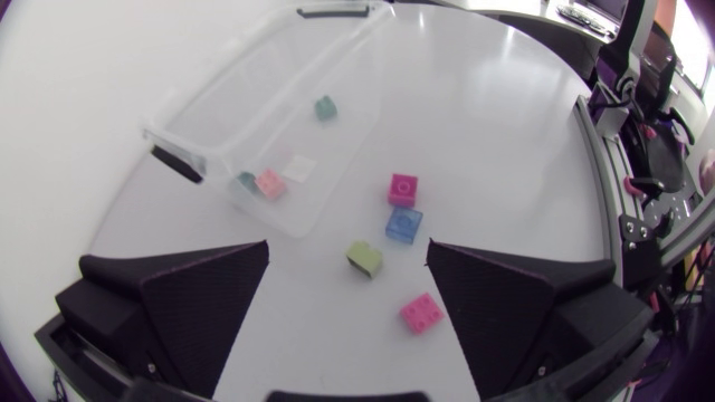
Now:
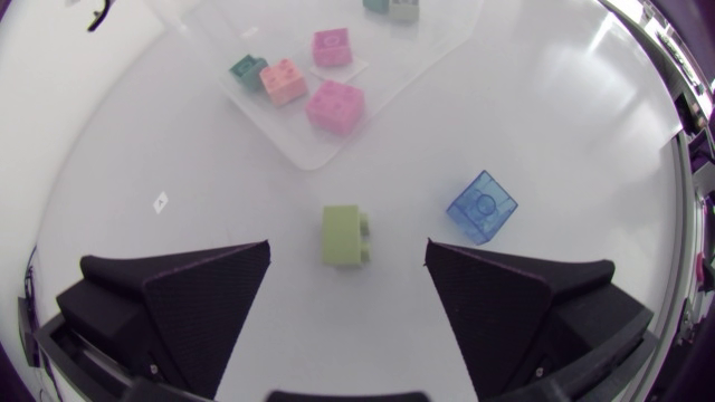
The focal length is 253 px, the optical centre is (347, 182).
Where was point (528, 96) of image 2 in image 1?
[427, 145]
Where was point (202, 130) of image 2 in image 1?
[221, 226]
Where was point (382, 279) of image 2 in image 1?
[362, 281]
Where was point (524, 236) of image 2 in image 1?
[441, 232]
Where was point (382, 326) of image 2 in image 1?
[372, 306]
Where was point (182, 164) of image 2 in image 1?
hidden
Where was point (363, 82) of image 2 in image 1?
[319, 173]
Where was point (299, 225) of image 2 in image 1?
[307, 266]
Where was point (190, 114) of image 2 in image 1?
[206, 217]
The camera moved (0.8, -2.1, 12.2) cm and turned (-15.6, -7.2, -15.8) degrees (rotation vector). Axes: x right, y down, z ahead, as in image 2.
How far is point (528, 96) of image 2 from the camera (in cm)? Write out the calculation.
Same point in image 1: (427, 145)
Lens distortion: too large to triangulate
Depth ~ 17.8 cm
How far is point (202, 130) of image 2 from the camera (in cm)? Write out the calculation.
Same point in image 1: (221, 226)
Lens distortion: too large to triangulate
Depth ~ 20.9 cm
